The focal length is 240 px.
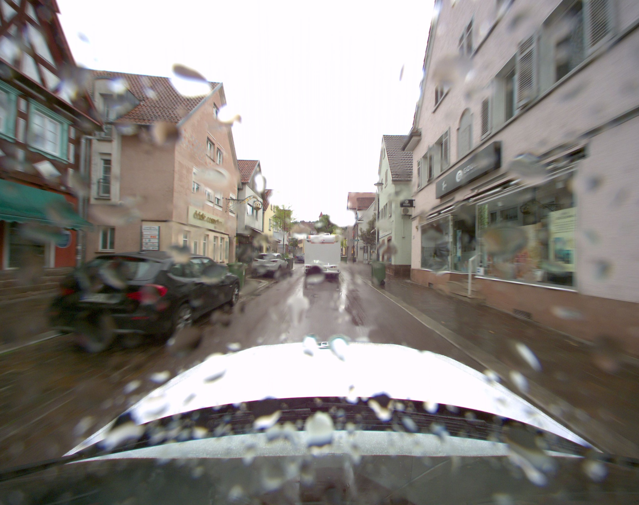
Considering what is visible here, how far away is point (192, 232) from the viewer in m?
14.0

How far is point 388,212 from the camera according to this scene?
18.7 m

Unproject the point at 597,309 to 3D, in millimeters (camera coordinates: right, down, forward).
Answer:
(4341, 917, 3798)

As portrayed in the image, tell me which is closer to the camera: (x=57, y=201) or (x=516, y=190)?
(x=516, y=190)

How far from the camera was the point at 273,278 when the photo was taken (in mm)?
14314

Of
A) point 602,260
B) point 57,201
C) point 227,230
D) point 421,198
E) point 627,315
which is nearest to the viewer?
point 627,315

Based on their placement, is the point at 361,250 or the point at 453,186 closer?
the point at 453,186

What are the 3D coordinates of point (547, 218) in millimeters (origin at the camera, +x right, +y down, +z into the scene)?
(4787, -694, 5110)

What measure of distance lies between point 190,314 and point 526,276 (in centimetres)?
738

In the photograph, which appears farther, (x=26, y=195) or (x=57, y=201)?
(x=57, y=201)

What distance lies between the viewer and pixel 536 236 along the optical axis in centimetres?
573

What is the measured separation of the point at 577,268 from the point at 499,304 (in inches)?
84.8

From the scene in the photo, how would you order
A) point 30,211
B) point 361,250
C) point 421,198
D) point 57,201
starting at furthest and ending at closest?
point 361,250, point 421,198, point 57,201, point 30,211

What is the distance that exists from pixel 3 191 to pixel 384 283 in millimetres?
12534

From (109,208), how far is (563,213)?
1674cm

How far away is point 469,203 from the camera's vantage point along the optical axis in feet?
24.3

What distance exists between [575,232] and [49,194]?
43.5 ft

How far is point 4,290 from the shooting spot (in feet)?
20.4

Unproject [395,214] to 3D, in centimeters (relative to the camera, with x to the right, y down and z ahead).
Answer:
(488, -249, 1641)

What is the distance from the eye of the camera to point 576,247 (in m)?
4.16

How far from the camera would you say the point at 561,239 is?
4.71 m

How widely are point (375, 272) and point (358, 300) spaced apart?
3985mm

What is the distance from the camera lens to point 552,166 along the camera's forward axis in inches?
184
